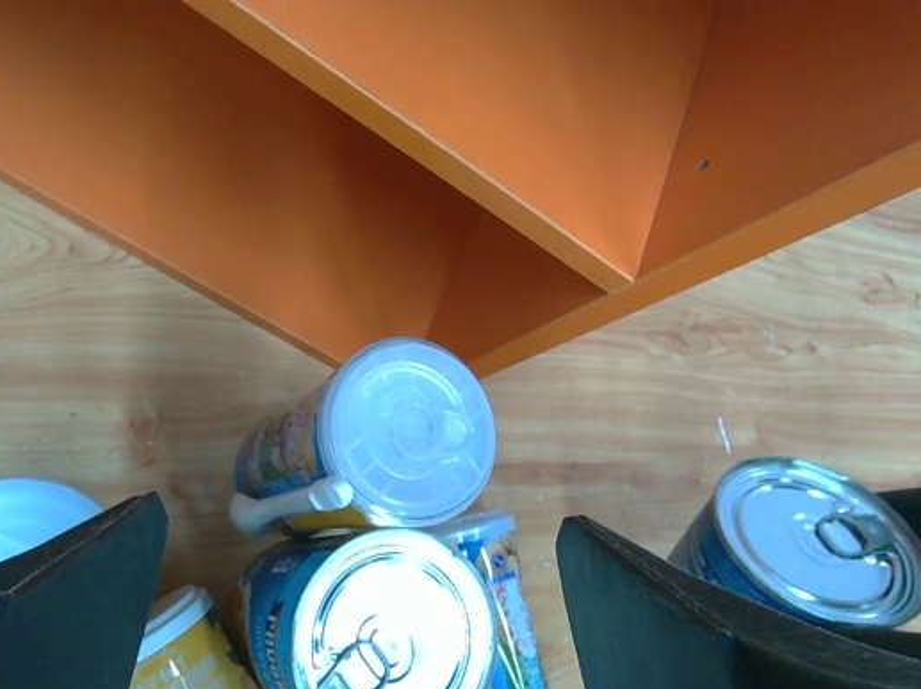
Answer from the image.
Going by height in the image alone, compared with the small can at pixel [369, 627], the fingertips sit higher.
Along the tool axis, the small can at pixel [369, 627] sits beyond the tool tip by 0.029 m.
